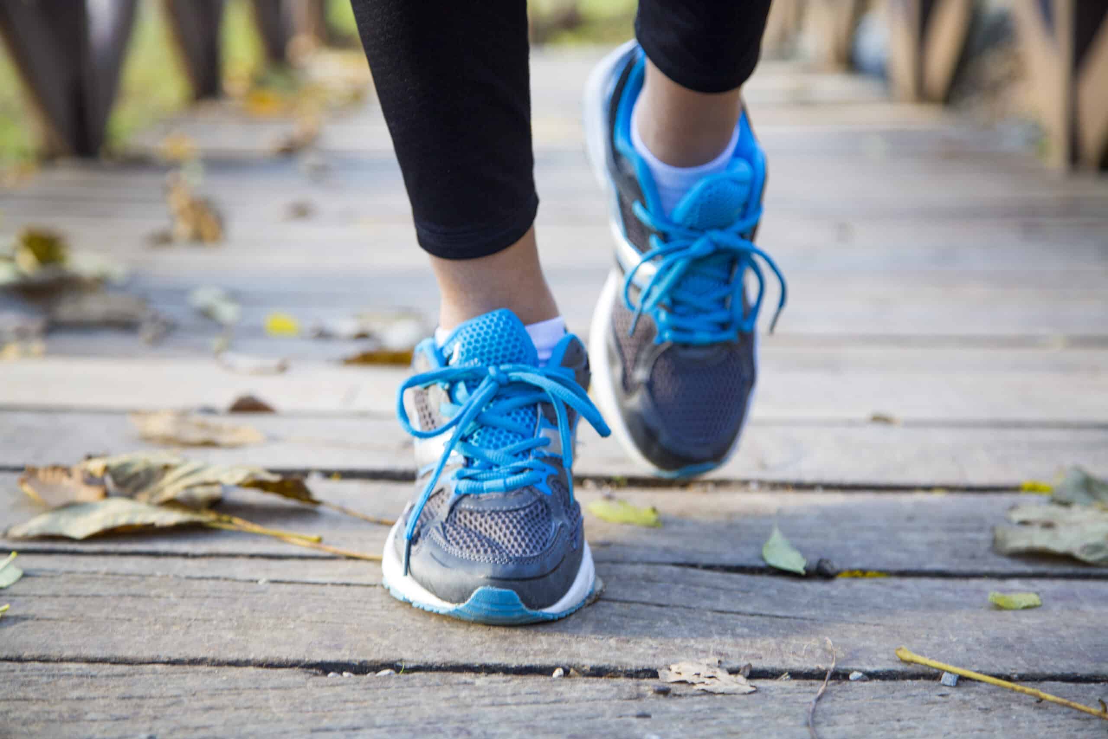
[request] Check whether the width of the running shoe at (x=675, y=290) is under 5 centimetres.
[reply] No.
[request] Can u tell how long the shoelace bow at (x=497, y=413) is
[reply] 10.7 centimetres.
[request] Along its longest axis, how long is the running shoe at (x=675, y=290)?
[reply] 25.1 centimetres.
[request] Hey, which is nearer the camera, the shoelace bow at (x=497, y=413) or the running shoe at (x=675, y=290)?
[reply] The shoelace bow.
